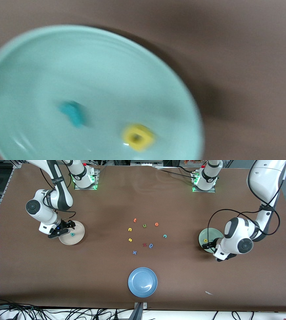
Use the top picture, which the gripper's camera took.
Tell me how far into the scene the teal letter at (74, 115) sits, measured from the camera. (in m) 0.238 m
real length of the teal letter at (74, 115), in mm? 28 mm
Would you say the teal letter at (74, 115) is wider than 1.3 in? no
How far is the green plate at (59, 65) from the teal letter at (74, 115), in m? 0.049 m
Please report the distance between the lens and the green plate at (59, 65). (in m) 0.224 m
